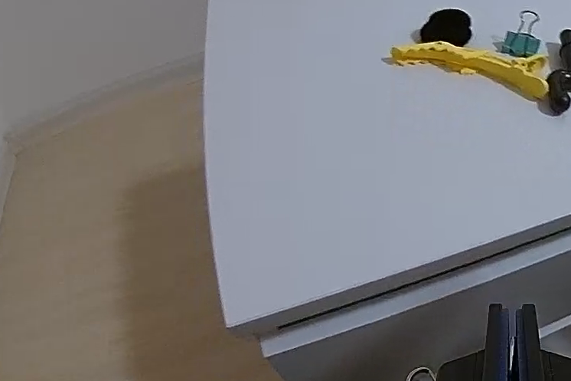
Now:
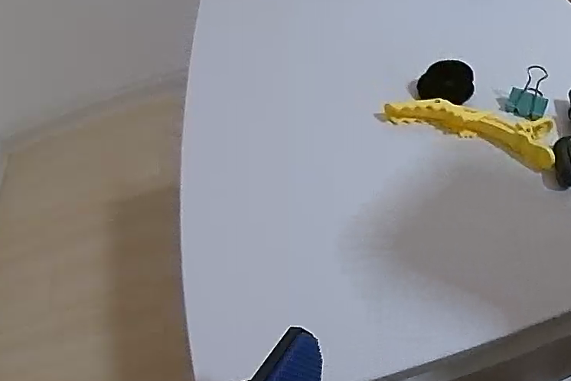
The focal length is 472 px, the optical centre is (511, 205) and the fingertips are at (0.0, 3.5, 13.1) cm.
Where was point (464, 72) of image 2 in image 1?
[463, 19]
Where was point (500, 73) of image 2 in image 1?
[496, 22]
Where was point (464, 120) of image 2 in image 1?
[464, 59]
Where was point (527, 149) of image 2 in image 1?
[523, 81]
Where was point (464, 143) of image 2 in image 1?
[465, 80]
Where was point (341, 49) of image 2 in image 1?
[348, 6]
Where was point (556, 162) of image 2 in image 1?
[549, 91]
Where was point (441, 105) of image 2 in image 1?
[443, 46]
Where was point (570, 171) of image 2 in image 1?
[562, 98]
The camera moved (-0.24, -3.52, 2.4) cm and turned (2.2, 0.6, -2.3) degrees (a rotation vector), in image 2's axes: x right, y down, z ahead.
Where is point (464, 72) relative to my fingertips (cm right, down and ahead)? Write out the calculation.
In image 1: (463, 19)
Lens distortion: too large to triangulate
Depth: about 29.7 cm
Right of the camera: about -3.0 cm
Down from the camera: about -8.7 cm
Offset = (right, down, depth) - fingertips = (-3.0, -8.7, 29.7) - (0.0, 3.5, 13.1) = (-3.0, -12.2, 16.6) cm
Between the fingers? no
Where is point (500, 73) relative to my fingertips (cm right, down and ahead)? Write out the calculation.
In image 1: (496, 22)
Lens distortion: too large to triangulate
Depth: about 33.2 cm
Right of the camera: about -0.7 cm
Down from the camera: about -9.5 cm
Offset = (right, down, depth) - fingertips = (-0.7, -9.5, 33.2) - (0.0, 3.5, 13.1) = (-0.7, -13.0, 20.1) cm
Between the fingers? no
